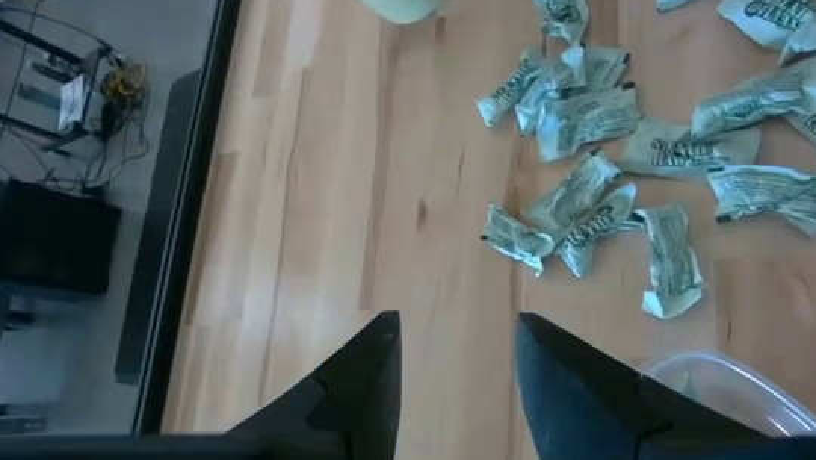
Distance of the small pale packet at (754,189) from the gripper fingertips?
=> Close to 7.2 inches.
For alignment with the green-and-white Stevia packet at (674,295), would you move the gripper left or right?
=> right
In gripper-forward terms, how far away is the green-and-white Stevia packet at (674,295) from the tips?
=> Something like 4.4 inches.
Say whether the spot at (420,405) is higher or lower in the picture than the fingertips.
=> The spot at (420,405) is lower in the picture.
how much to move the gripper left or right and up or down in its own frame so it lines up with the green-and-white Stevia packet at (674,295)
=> It's 4.4 inches right and 1.7 inches down in the gripper's frame.
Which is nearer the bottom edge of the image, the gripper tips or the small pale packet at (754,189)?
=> The gripper tips are closer to the bottom edge than the small pale packet at (754,189).
